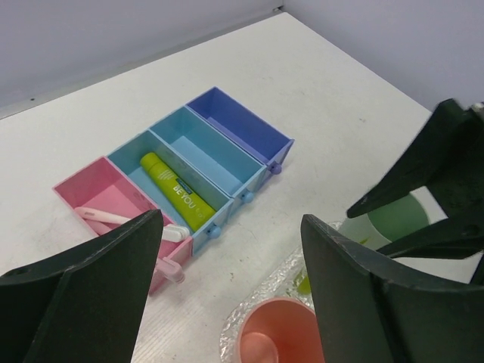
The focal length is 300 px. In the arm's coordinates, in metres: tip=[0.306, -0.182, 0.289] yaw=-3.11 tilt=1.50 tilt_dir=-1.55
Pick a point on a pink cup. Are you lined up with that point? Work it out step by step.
Pink cup: at (280, 333)
Going straight down, the gripper lands at: (197, 321)
Offset right in the picture ≈ 0.091 m
Offset up in the picture ≈ -0.017 m
Picture right, in the arm's axes = (cos(yaw), sin(yaw)) = (cos(-3.11), sin(-3.11)) = (-1.000, -0.032)
Picture up, in the arm's axes = (-sin(yaw), cos(yaw)) = (0.032, -1.000)
Move = offset right × picture right + offset up × picture up = 0.091 × (-1.000, -0.032) + (-0.017) × (0.032, -1.000) = (-0.092, 0.014) m
Target = tip + move = (0.306, -0.182) + (-0.092, 0.014) = (0.214, -0.168) m
Length of the move = √((-0.092)² + 0.014²) = 0.093 m
Lined up (within 0.02 m)? 0.093 ≥ 0.02, so no
